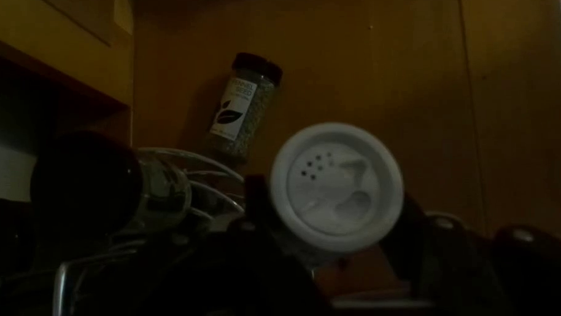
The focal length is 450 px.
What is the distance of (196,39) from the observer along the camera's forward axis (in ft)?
1.417

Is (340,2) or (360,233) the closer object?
(360,233)

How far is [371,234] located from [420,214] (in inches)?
0.69

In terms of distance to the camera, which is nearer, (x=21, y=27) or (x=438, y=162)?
(x=21, y=27)

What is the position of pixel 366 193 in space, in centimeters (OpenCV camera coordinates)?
(2.6, 1.1, 14.2)

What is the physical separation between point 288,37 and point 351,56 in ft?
0.201

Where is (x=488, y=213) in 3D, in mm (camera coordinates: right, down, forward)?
(168, 45, 386)

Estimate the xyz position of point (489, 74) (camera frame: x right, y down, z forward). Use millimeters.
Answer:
(177, -72, 401)

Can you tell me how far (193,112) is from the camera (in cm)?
42.2

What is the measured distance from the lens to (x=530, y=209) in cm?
38.4

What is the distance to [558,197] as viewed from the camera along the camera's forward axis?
15.06 inches

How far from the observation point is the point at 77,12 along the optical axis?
34.3 cm

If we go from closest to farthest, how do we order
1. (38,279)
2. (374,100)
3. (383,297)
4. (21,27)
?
(38,279)
(21,27)
(383,297)
(374,100)

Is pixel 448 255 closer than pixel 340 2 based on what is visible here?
Yes

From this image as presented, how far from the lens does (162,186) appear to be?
0.661ft

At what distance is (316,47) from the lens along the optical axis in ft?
1.375

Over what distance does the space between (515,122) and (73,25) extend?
0.368m

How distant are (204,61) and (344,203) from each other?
1.052ft

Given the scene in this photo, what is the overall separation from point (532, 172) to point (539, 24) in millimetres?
127

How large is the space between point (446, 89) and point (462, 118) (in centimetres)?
2.9

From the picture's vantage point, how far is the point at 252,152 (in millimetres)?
411

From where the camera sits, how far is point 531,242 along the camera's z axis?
123 mm

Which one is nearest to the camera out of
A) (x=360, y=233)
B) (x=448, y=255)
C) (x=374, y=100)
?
(x=448, y=255)
